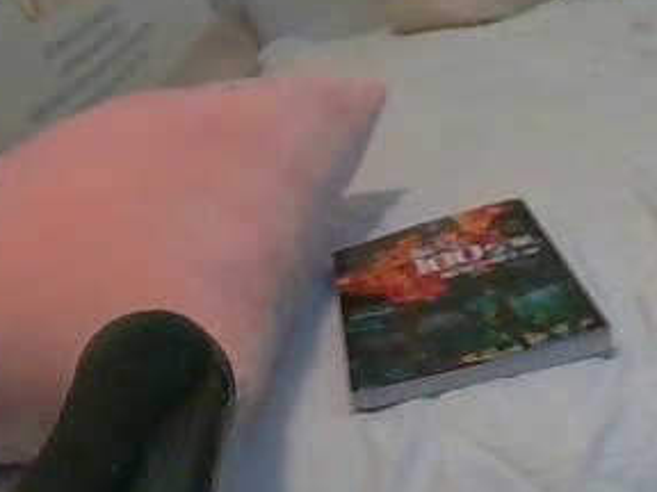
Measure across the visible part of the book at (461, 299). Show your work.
True span ~ 13.7 cm
Edge pixels: (342, 328), (571, 273)
Span in pixels = sqrt((571 - 342)**2 + (328 - 273)**2) = 236 px
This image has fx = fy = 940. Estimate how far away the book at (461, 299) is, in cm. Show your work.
Depth = focal length * true span / span in pixels = 940 * 13.7 / 236 = 54.6 cm
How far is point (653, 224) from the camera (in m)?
0.60
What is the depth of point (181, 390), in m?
0.09
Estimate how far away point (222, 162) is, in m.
0.53
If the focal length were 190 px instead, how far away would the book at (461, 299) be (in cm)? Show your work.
Depth = focal length * true span / span in pixels = 190 * 13.7 / 236 = 11.0 cm
